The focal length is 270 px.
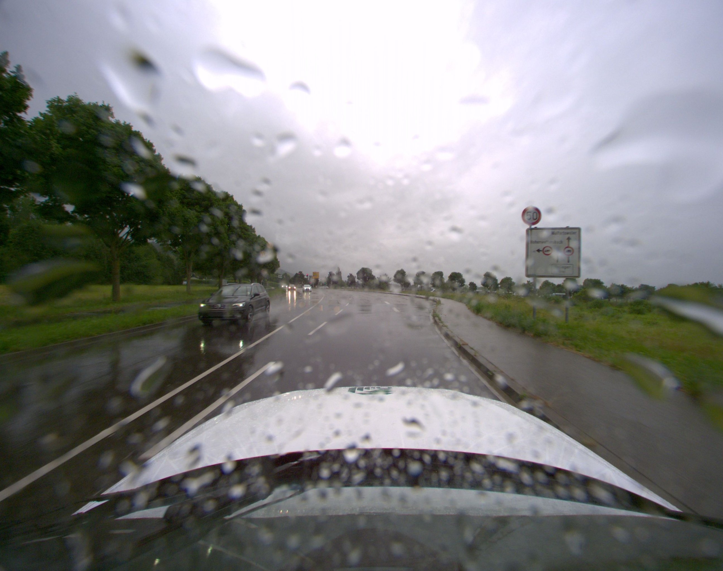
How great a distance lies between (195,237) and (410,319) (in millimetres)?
23655

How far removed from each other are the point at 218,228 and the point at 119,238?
32.2 ft

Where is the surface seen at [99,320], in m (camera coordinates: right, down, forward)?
(-9.14, 1.24, 9.27)

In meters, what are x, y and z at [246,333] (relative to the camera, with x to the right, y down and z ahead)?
(-4.98, 2.04, 11.20)

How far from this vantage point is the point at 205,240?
2749cm

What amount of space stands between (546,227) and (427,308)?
19.3ft

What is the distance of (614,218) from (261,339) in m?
10.3

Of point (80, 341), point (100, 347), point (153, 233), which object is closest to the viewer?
point (80, 341)

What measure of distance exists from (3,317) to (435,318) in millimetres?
15592

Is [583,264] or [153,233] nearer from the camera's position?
[583,264]

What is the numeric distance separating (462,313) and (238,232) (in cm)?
2989

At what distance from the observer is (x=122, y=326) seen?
28.5 ft

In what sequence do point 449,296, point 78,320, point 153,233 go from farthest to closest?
1. point 449,296
2. point 153,233
3. point 78,320

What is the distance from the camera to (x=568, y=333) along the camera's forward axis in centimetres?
643

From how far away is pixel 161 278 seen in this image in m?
73.8

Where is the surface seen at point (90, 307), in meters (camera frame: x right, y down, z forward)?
(-13.33, 1.14, 13.07)

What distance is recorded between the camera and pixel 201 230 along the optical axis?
2884 centimetres

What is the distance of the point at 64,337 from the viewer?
6.88 m

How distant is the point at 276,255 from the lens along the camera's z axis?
6331cm

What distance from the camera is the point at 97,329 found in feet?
25.9

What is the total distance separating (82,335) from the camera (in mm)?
7339

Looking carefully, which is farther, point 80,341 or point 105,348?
point 105,348
